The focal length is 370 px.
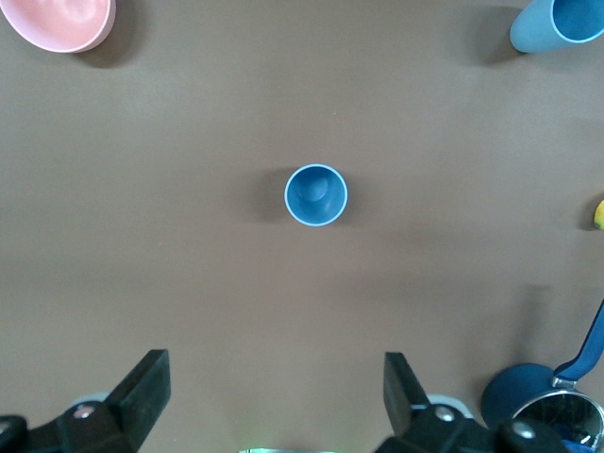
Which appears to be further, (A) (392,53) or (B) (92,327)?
(B) (92,327)

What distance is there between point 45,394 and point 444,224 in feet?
2.45

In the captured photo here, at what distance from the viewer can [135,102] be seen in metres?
0.52

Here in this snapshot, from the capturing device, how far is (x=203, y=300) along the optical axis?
1.978 feet

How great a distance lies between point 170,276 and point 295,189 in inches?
9.77

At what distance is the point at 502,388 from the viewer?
24.80 inches

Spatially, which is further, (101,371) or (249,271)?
(101,371)

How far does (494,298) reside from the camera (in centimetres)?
61.6

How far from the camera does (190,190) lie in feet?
1.83

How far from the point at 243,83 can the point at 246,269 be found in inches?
11.13

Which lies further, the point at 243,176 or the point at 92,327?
the point at 92,327

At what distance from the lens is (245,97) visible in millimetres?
526

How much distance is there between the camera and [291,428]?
67.1 centimetres

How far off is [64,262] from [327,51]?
20.55 inches

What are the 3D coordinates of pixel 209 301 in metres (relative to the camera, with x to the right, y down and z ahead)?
(-0.158, 0.122, 0.604)

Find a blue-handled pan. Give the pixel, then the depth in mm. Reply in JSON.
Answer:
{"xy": [547, 401], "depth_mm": 576}

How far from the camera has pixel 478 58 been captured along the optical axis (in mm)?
522

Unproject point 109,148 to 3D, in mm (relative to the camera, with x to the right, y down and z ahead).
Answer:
(-289, -118, 539)
